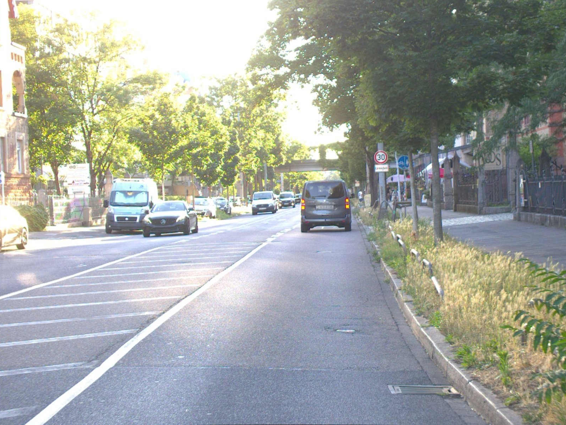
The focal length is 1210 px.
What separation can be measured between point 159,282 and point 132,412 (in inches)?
477

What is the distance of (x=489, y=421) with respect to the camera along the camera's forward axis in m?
8.53

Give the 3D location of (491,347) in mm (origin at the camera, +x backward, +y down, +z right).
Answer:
(-10396, 1152, 1789)

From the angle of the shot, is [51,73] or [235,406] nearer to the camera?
[235,406]

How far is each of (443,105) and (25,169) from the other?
49.1 m

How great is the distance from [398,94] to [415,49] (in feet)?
3.67

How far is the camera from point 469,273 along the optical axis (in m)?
16.7

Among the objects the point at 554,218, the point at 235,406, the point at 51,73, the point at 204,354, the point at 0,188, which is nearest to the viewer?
the point at 235,406

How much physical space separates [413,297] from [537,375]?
24.0ft

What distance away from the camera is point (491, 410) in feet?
28.0

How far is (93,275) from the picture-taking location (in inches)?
897

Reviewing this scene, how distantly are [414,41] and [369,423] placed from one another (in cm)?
1383

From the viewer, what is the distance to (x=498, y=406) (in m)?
8.26

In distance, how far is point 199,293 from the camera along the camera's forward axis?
18374mm

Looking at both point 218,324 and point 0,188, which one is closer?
point 218,324

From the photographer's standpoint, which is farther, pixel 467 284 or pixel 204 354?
pixel 467 284

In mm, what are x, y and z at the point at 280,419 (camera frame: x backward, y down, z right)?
(-8339, 1416, -17)

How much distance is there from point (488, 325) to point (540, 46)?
916 centimetres

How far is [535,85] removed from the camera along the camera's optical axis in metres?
21.4

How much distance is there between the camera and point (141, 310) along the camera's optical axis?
52.5ft

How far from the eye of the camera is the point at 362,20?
20.6 m

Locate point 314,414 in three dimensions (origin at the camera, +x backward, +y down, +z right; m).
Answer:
(-8.56, 1.42, 0.22)

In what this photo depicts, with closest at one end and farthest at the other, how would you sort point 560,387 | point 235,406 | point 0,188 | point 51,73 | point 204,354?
1. point 560,387
2. point 235,406
3. point 204,354
4. point 0,188
5. point 51,73
